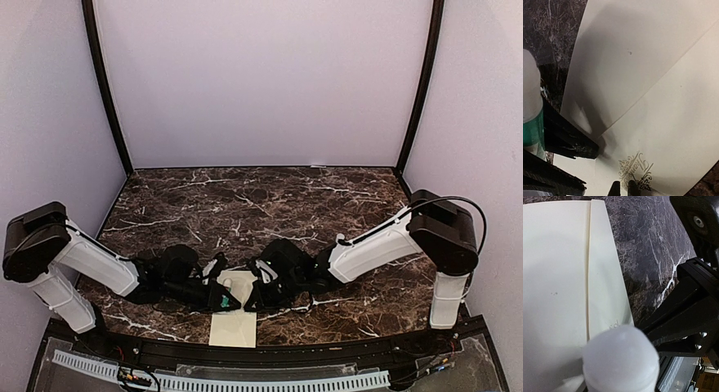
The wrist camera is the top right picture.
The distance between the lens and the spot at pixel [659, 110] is 3.0 inches.
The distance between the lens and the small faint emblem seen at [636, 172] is 3.5 inches.
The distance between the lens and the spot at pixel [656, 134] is 3.1 inches.
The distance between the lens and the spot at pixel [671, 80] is 2.8 inches.
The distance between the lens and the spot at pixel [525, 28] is 7.9 inches.
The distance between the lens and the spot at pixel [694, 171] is 2.6 inches.
